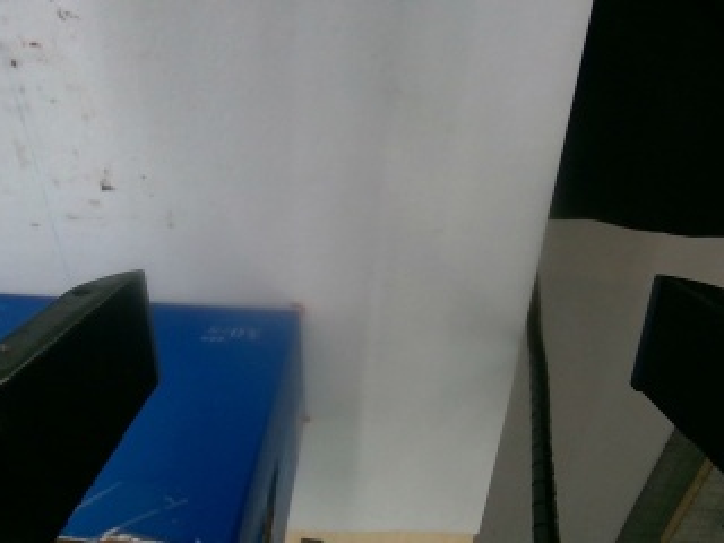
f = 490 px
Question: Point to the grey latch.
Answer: Not visible

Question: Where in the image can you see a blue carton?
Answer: x=204, y=451

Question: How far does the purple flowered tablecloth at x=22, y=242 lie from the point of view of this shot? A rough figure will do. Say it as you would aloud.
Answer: Purple flowered tablecloth not found

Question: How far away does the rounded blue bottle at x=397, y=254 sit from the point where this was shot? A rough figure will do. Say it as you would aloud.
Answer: Not found

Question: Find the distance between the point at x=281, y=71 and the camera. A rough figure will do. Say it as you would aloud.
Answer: Two hundred forty-nine millimetres

